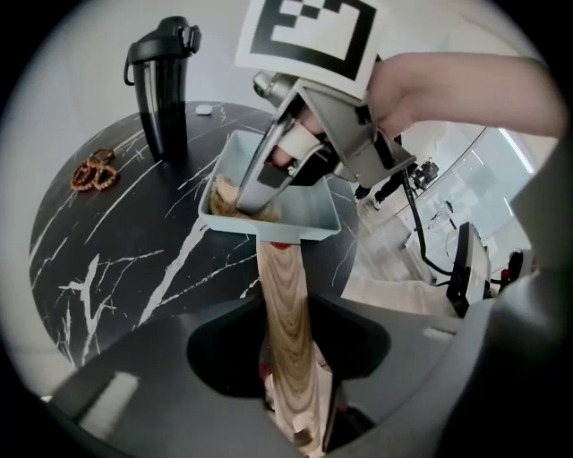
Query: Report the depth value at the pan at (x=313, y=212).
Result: 206 millimetres
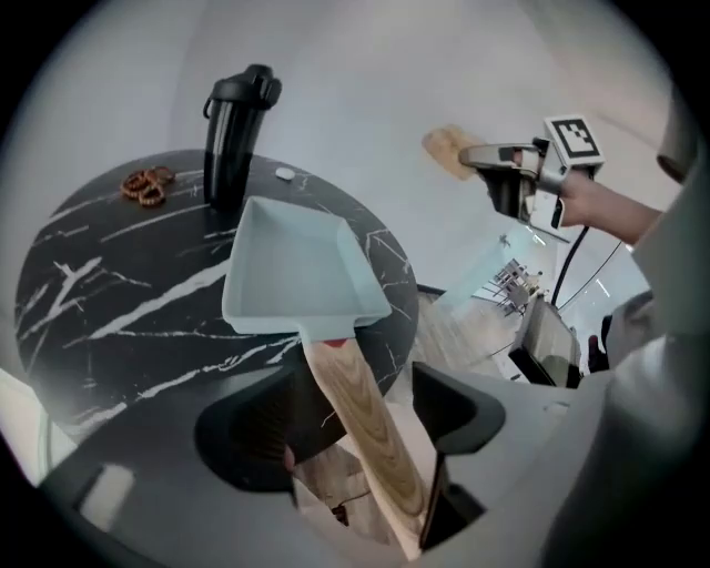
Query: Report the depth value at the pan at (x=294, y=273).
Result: 198 millimetres
